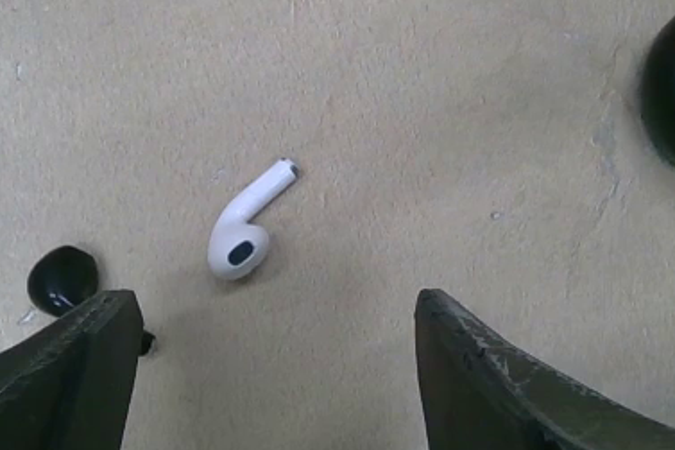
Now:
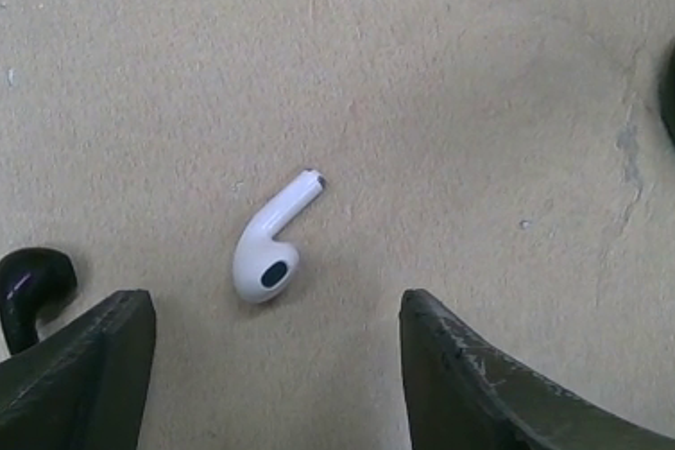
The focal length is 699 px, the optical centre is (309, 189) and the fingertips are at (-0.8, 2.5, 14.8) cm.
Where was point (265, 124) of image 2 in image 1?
[246, 116]
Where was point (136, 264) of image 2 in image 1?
[124, 242]
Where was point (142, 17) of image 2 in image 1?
[136, 18]
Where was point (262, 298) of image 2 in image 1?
[234, 275]
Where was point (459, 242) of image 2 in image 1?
[429, 231]
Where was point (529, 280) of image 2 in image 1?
[498, 269]
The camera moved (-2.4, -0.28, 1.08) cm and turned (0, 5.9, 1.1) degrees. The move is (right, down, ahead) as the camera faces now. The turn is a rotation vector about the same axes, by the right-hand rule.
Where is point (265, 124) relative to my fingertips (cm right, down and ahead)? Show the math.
Match in image 1: (246, 116)
Lens distortion: small
With the camera's turn undone = (246, 116) rotated by (0, -5.9, -1.1) degrees = (171, 117)
Parallax in x = 171 - 265 = -94 px
Pixels from centre = 171 - 309 = -138 px
Depth = (focal length · move right - pixels from centre · move ahead) / parallax = (699 · (-2.4) - (-138) · 1.08) / (-94) = (-1677.6 - (-149.04)) / (-94) = -1528.56 / (-94) = 16.3 cm
Right of the camera = (x - centre x) · depth / focal length = (265 - 309) · 16.3 / 699 = -1.0 cm
Down from the camera = (y - centre y) · depth / focal length = (124 - 189) · 16.3 / 699 = -1.5 cm
Offset = (right, down, depth) - fingertips = (-1.0, -1.5, 16.3) - (-0.8, 2.5, 14.8) = (-0.2, -4.0, 1.5) cm
Is that point where the fingertips would close? no
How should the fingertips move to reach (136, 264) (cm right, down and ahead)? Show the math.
Match in image 1: (124, 242)
Lens distortion: small
With the camera's turn undone = (124, 242) rotated by (0, -5.9, -1.1) degrees = (46, 248)
Parallax in x = 46 - 136 = -90 px
Pixels from centre = 46 - 309 = -263 px
Depth = (focal length · move right - pixels from centre · move ahead) / parallax = (699 · (-2.4) - (-263) · 1.08) / (-90) = (-1677.6 - (-284.04)) / (-90) = -1393.56 / (-90) = 15.5 cm
Right of the camera = (x - centre x) · depth / focal length = (136 - 309) · 15.5 / 699 = -3.8 cm
Down from the camera = (y - centre y) · depth / focal length = (264 - 189) · 15.5 / 699 = 1.7 cm
Offset = (right, down, depth) - fingertips = (-3.8, 1.7, 15.5) - (-0.8, 2.5, 14.8) = (-3.0, -0.8, 0.7) cm
Is that point where the fingertips would close? maybe
